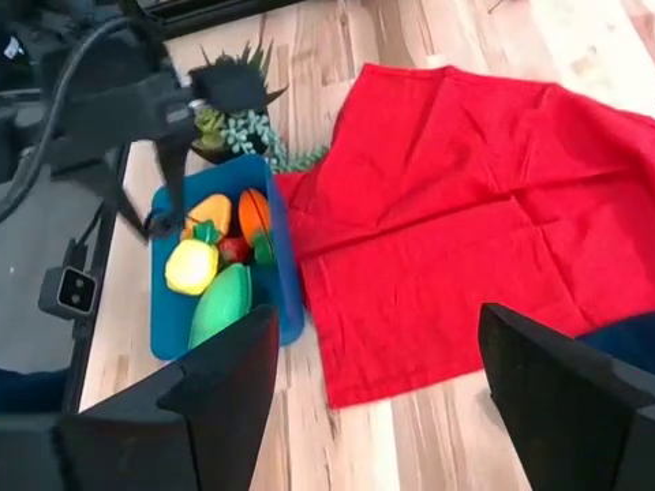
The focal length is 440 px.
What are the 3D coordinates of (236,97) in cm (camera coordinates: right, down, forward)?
(-6.0, -9.8, 29.6)

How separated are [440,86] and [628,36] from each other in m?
0.21

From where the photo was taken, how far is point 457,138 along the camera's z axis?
18.28 inches

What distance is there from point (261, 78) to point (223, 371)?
0.871 ft

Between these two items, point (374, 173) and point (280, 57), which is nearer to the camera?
point (374, 173)

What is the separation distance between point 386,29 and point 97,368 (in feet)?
1.74

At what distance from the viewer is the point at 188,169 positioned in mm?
558

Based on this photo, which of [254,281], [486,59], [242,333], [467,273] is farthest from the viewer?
[486,59]

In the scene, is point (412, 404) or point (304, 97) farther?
point (304, 97)

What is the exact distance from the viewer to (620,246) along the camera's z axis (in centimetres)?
36.9

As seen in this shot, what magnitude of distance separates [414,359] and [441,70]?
0.33 meters

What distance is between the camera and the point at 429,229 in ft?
1.38

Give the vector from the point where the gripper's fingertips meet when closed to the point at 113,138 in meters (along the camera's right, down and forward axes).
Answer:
(-0.127, -0.075, 0.129)

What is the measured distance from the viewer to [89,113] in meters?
0.23

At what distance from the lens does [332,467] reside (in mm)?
362

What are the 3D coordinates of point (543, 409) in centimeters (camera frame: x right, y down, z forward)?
(3.8, 2.9, 7.7)

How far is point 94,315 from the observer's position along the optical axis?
496 millimetres

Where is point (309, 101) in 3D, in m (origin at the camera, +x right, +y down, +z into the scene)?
(-0.022, -0.180, 0.554)

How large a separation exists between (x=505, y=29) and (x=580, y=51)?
0.09 m

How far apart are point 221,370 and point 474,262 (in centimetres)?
36.0

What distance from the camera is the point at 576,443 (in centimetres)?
6.8

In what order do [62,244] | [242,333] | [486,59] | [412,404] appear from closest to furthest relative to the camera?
[242,333]
[412,404]
[486,59]
[62,244]

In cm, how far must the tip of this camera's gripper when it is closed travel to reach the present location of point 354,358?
29.8

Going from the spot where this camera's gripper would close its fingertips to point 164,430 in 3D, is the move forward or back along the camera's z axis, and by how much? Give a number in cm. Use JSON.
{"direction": "back", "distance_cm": 5.6}

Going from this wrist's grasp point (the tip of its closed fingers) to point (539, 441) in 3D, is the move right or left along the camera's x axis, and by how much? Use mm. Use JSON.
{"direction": "right", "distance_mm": 24}

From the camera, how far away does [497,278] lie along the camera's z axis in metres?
0.39

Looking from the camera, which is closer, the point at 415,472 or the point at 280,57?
the point at 415,472
